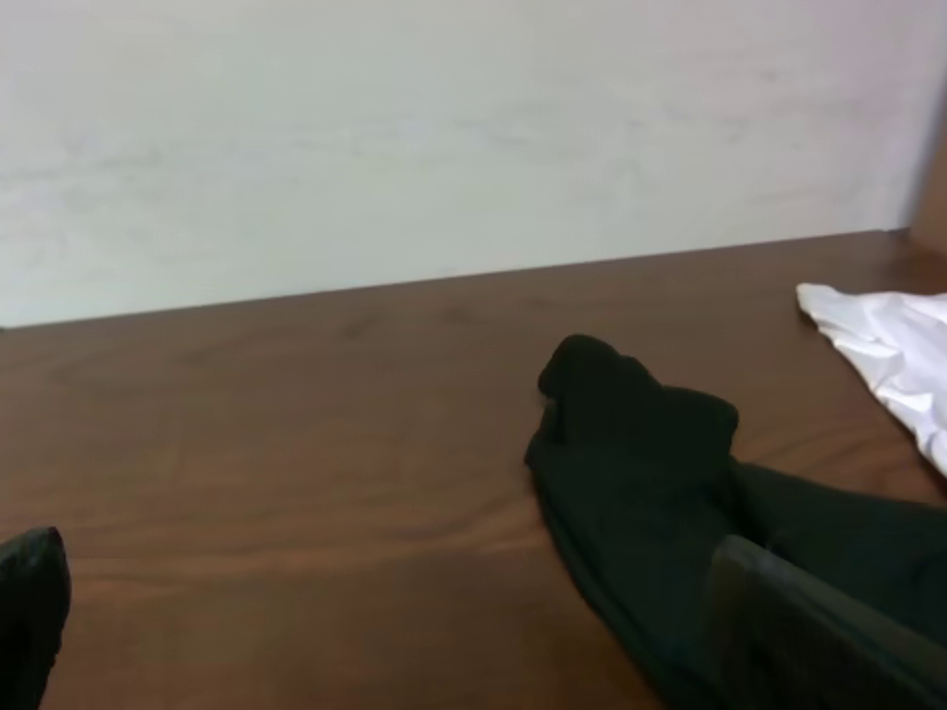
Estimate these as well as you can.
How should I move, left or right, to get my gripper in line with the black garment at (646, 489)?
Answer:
right
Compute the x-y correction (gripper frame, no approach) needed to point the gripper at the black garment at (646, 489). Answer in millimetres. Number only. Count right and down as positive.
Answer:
[123, 118]
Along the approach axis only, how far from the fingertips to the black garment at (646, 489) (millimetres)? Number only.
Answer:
182
